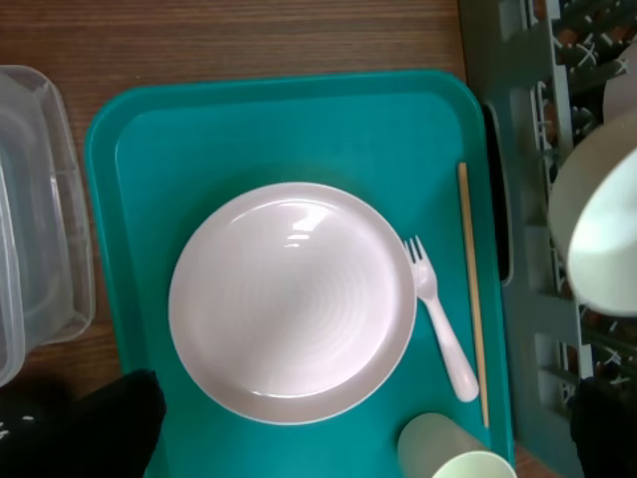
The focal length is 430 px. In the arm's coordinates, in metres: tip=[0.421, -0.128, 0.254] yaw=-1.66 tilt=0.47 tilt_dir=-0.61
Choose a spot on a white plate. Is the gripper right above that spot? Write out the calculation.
White plate: pixel (295, 300)
Spot straight below the gripper: (288, 265)
Gap right in the picture ~ 0.005 m
Gap up in the picture ~ -0.028 m
Picture right, in the arm's axes = (cos(yaw), sin(yaw)) = (cos(-1.66), sin(-1.66)) = (-0.089, -0.996)
Picture up, in the arm's axes = (-sin(yaw), cos(yaw)) = (0.996, -0.089)
Move = gap right * picture right + gap up * picture up = 0.005 * (-0.089, -0.996) + (-0.028) * (0.996, -0.089) = (-0.028, -0.002) m
Target = tip + move = (0.421, -0.128) + (-0.028, -0.002) = (0.393, -0.130) m
Distance to move = sqrt((-0.028)**2 + (-0.002)**2) = 0.028 m
Lined up (within 0.02 m)? 0.028 >= 0.02, so no
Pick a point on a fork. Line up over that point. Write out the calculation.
Fork: pixel (463, 380)
Spot straight below the gripper: (288, 265)
Gap right in the picture ~ 0.152 m
Gap up in the picture ~ -0.103 m
Picture right, in the arm's axes = (cos(yaw), sin(yaw)) = (cos(-1.66), sin(-1.66)) = (-0.089, -0.996)
Picture up, in the arm's axes = (-sin(yaw), cos(yaw)) = (0.996, -0.089)
Move = gap right * picture right + gap up * picture up = 0.152 * (-0.089, -0.996) + (-0.103) * (0.996, -0.089) = (-0.116, -0.142) m
Target = tip + move = (0.421, -0.128) + (-0.116, -0.142) = (0.305, -0.270) m
Distance to move = sqrt((-0.116)**2 + (-0.142)**2) = 0.183 m
Lined up to begin with (within 0.02 m)? 0.183 >= 0.02, so no
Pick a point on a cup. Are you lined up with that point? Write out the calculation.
Cup: pixel (439, 452)
Spot straight below the gripper: (288, 265)
Gap right in the picture ~ 0.104 m
Gap up in the picture ~ -0.129 m
Picture right, in the arm's axes = (cos(yaw), sin(yaw)) = (cos(-1.66), sin(-1.66)) = (-0.089, -0.996)
Picture up, in the arm's axes = (-sin(yaw), cos(yaw)) = (0.996, -0.089)
Move = gap right * picture right + gap up * picture up = 0.104 * (-0.089, -0.996) + (-0.129) * (0.996, -0.089) = (-0.138, -0.092) m
Target = tip + move = (0.421, -0.128) + (-0.138, -0.092) = (0.283, -0.220) m
Distance to move = sqrt((-0.138)**2 + (-0.092)**2) = 0.166 m
Lined up (within 0.02 m)? 0.166 >= 0.02, so no
